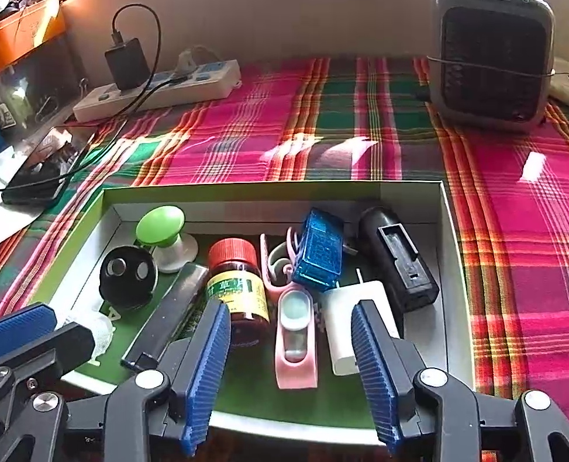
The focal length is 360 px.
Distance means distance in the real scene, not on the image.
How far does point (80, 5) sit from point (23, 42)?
13.2cm

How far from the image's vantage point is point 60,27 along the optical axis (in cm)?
48.7

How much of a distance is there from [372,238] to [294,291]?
0.175 feet

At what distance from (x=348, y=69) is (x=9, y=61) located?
0.534 metres

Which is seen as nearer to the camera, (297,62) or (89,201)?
(89,201)

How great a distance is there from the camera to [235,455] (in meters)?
0.145

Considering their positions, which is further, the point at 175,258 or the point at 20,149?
the point at 20,149

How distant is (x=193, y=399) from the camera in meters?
0.076

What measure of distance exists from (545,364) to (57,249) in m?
0.360

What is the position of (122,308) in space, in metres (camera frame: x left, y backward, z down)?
(0.100, -0.202, 0.048)

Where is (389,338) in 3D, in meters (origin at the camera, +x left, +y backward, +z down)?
(-0.030, -0.096, 0.031)

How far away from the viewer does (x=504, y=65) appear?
0.242 metres

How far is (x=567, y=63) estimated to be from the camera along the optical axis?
0.341 metres

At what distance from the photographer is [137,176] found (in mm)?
321

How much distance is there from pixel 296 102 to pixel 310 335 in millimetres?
290

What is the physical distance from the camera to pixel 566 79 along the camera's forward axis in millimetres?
318

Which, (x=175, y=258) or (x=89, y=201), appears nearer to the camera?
(x=175, y=258)

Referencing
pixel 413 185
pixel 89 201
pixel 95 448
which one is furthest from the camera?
pixel 89 201

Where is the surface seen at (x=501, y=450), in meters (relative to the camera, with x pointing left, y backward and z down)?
(-0.051, -0.062, 0.053)

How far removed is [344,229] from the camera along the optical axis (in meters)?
0.223

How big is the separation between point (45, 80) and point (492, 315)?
2.389 feet

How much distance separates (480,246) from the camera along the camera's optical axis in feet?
0.672

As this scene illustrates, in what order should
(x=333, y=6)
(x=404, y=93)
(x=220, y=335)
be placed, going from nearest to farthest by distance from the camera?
(x=220, y=335)
(x=404, y=93)
(x=333, y=6)
